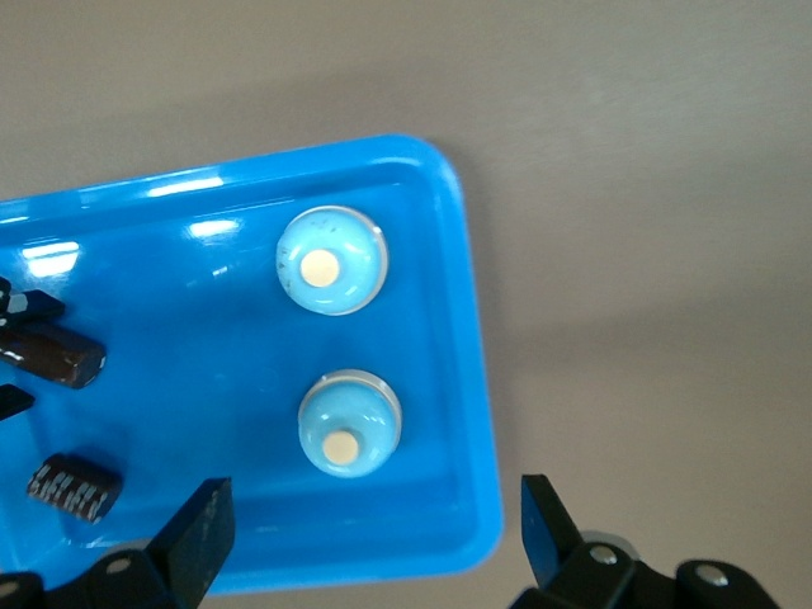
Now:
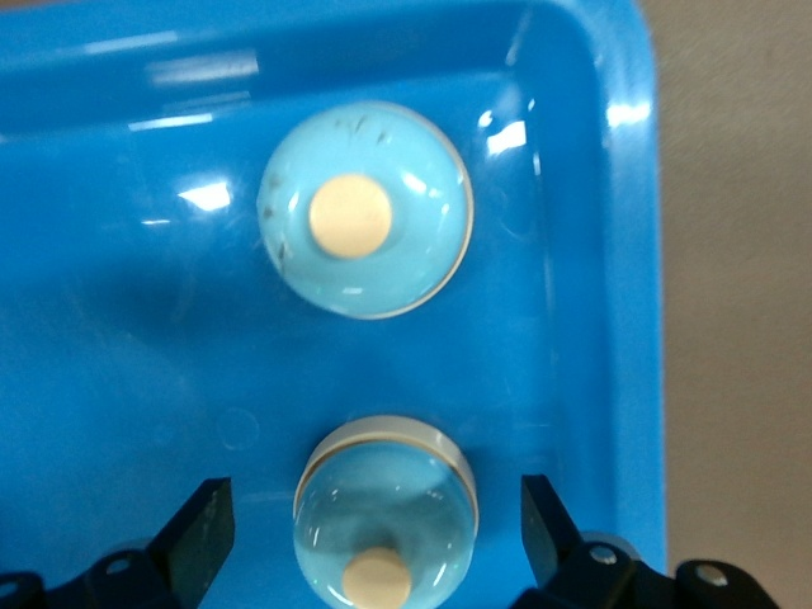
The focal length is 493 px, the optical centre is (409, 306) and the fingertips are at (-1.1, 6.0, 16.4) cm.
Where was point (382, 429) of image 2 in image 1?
[346, 375]
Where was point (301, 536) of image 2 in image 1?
[302, 429]
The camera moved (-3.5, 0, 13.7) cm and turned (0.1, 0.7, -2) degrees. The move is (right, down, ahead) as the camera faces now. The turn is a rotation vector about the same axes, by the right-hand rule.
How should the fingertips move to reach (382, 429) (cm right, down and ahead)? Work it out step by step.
In image 1: (346, 375)
Lens distortion: small
Without the rotation = (346, 375) rotated by (-0.1, -0.7, 2) degrees = (337, 374)
Parallax in y = 374 - 429 = -55 px
Pixels from centre = 374 - 306 = 68 px
Depth = (focal length × move down - pixels from centre × move ahead) / parallax = (493 × 0 - 68 × 13.7) / (-55) = (0 - 931.6) / (-55) = -931.6 / (-55) = 16.9 cm
Right of the camera = (x - centre x) × depth / focal length = (382 - 409) × 16.9 / 493 = -0.9 cm
Down from the camera = (y - centre y) × depth / focal length = (429 - 306) × 16.9 / 493 = 4.2 cm
From the fingertips = (right, down, depth) - fingertips = (-0.9, 4.2, 16.9) - (-1.1, 6.0, 16.4) = (0.2, -1.8, 0.5) cm
Between the fingers? maybe
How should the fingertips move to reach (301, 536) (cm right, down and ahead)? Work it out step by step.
In image 1: (302, 429)
Lens distortion: small
Without the rotation = (302, 429) rotated by (-0.1, -0.7, 2) degrees = (291, 426)
Parallax in y = 426 - 536 = -110 px
Pixels from centre = 426 - 306 = 120 px
Depth = (focal length × move down - pixels from centre × move ahead) / parallax = (493 × 0 - 120 × 13.7) / (-110) = (0 - 1644) / (-110) = -1644 / (-110) = 14.9 cm
Right of the camera = (x - centre x) × depth / focal length = (301 - 409) × 14.9 / 493 = -3.3 cm
Down from the camera = (y - centre y) × depth / focal length = (536 - 306) × 14.9 / 493 = 7.0 cm
From the fingertips = (right, down, depth) - fingertips = (-3.3, 7.0, 14.9) - (-1.1, 6.0, 16.4) = (-2.2, 1.0, -1.5) cm
Between the fingers? maybe
